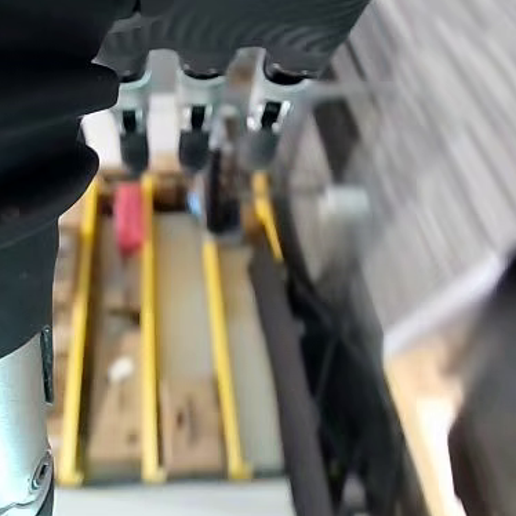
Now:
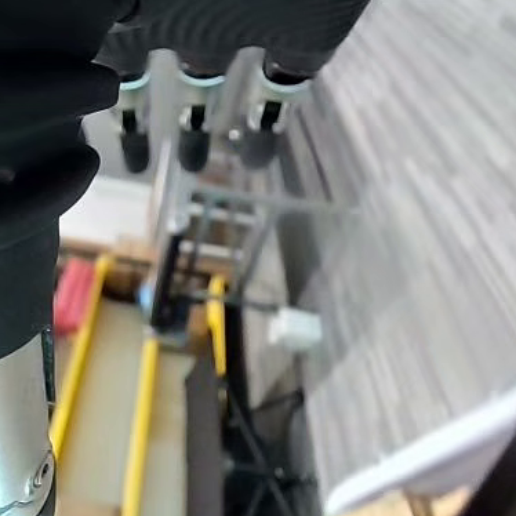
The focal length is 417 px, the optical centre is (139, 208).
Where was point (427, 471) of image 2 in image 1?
[452, 309]
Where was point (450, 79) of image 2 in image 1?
out of view
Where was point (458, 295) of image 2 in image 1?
[496, 148]
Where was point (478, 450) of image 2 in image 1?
[483, 291]
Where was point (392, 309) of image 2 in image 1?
[435, 171]
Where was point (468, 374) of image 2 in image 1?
[509, 217]
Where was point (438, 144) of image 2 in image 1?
out of view
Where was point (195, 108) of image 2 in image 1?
on the gripper
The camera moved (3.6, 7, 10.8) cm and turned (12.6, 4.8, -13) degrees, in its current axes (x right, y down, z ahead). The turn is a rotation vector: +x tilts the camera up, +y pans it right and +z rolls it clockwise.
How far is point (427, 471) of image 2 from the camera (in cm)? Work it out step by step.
In image 1: (452, 309)
Lens distortion: small
With the camera's turn undone = (452, 309) rotated by (-12.6, -4.8, 13) degrees = (386, 473)
Shift in x = 386 - 427 = -41 px
Pixels from centre = 386 - 139 = 247 px
Depth = (focal length · move right - pixels from centre · move ahead) / shift = (417 · 3.6 - 247 · 10.8) / (-41) = (1501.2 - 2667.6) / (-41) = -1166.4 / (-41) = 28.4 cm
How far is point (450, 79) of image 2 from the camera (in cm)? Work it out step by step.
In image 1: out of view, so can't triangulate
Estimated depth ≈ 106.8 cm
